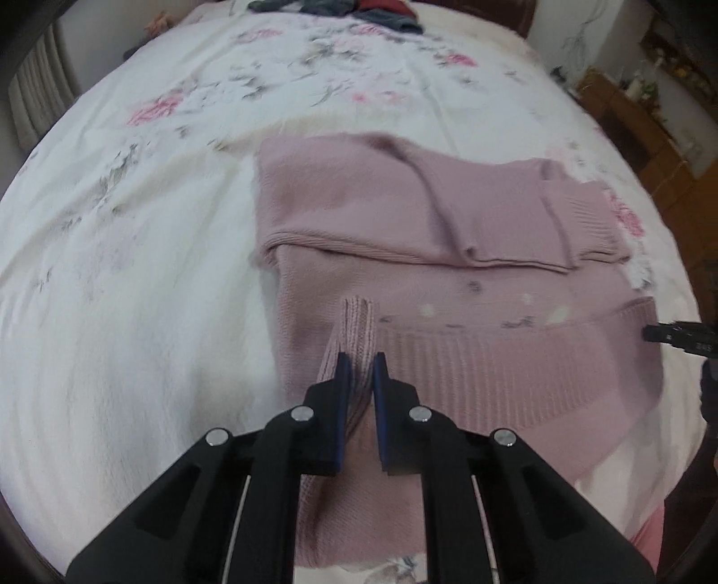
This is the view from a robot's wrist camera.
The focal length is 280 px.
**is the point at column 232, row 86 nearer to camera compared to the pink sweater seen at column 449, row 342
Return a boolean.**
false

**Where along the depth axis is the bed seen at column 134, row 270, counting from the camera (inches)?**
6.1 in

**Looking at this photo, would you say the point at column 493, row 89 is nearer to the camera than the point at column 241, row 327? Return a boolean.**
false

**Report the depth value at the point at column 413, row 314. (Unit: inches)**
7.0 in

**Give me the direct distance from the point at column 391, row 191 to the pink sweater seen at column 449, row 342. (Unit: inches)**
5.4 in

